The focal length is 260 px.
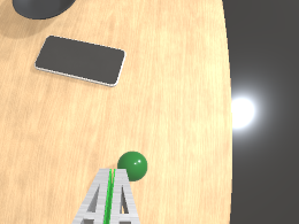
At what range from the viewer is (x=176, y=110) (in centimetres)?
44.9

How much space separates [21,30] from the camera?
471 millimetres

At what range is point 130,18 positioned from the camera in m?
0.507

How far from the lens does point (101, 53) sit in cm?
46.2

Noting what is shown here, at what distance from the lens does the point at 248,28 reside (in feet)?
5.178

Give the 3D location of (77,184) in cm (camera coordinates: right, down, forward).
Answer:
(-11.1, 11.4, 38.7)

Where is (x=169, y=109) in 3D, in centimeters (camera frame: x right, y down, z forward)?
(3.5, -0.4, 44.8)

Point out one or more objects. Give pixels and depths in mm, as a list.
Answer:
- phone (80,60): 452 mm
- ball (133,164): 363 mm

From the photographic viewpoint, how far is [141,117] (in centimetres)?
43.7

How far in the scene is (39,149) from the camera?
15.63 inches

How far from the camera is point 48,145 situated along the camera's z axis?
0.402 meters
